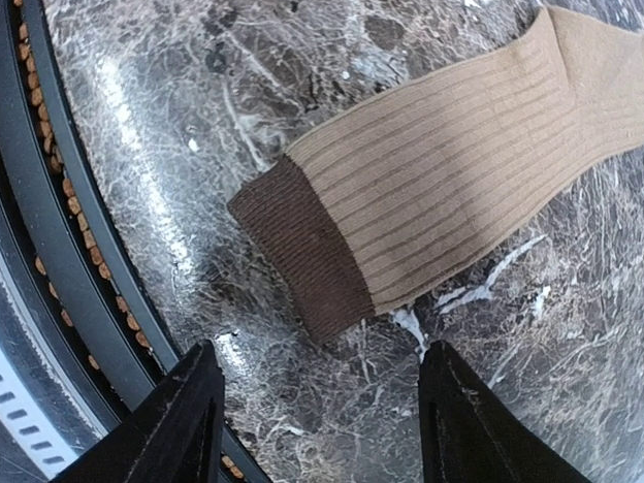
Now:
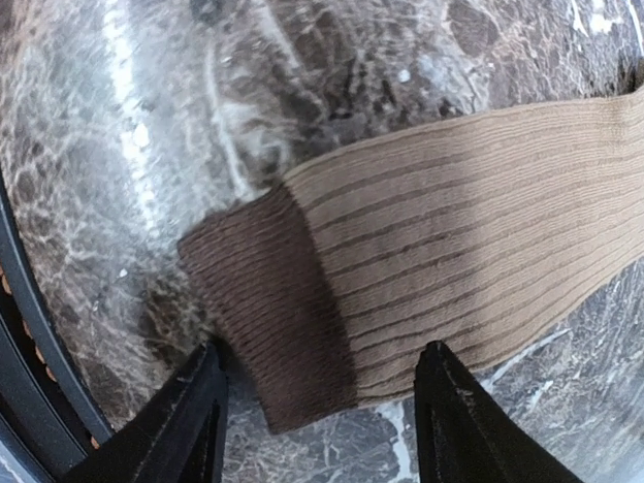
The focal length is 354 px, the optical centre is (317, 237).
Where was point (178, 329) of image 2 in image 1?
[234, 271]
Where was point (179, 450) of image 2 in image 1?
on the gripper
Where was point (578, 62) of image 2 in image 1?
[476, 28]
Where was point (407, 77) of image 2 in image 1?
[347, 76]
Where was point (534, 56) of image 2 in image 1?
[436, 35]
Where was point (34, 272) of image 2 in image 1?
[127, 251]
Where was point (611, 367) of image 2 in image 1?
[611, 273]
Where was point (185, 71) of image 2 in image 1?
[212, 103]
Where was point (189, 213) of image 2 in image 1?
[230, 186]
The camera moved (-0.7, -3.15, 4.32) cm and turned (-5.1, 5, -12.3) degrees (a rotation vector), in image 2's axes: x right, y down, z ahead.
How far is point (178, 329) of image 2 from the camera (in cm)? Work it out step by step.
Same point in image 1: (234, 271)
Lens distortion: too large to triangulate
Estimated depth ~ 8.7 cm
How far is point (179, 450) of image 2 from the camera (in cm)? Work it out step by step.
Same point in image 1: it moves with the camera, so can't triangulate
Estimated depth ~ 4.4 cm
